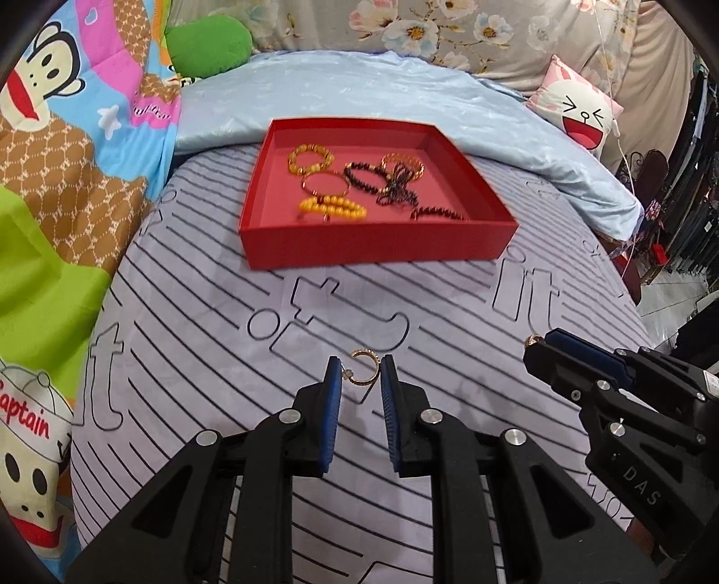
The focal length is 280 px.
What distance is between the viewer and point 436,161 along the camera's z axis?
1.171 ft

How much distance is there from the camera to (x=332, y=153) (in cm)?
34.7

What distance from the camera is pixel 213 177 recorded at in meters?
0.301

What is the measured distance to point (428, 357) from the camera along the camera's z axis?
0.637ft

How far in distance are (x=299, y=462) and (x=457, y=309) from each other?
18.7cm

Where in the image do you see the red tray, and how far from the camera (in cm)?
[378, 245], 21.7 cm

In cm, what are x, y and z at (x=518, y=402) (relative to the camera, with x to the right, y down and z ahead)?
(12.4, 8.6, 17.8)

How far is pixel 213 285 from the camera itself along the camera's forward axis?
209mm

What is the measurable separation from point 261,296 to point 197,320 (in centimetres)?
5.6

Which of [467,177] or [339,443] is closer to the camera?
[339,443]

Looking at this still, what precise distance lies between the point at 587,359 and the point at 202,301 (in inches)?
10.47

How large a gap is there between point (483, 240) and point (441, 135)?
20.3 cm

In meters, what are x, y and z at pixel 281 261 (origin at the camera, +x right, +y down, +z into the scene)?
(-0.063, -0.025, 0.216)

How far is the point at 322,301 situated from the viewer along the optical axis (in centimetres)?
21.3

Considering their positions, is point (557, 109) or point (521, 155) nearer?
point (521, 155)

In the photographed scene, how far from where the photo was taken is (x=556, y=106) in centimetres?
67.4

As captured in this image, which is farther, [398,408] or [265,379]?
[265,379]

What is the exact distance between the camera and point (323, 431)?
0.245ft
